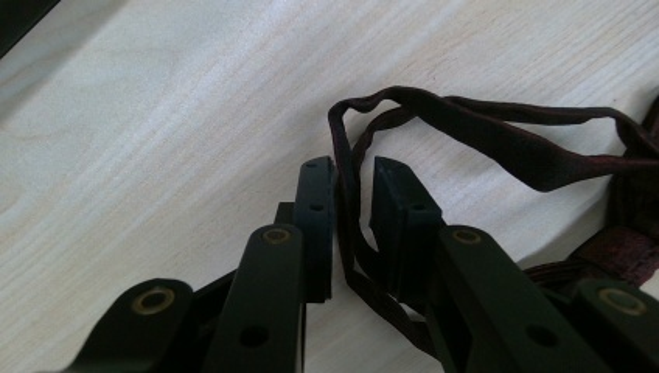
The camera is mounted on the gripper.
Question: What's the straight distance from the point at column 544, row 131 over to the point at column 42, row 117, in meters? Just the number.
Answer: 0.168

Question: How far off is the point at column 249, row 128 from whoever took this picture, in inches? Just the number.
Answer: 4.4

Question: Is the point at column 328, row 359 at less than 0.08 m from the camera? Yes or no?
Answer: no

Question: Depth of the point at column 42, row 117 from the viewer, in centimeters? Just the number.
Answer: 10.9

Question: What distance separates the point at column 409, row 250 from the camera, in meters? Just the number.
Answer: 0.078

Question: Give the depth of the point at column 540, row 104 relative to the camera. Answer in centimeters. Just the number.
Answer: 11.4

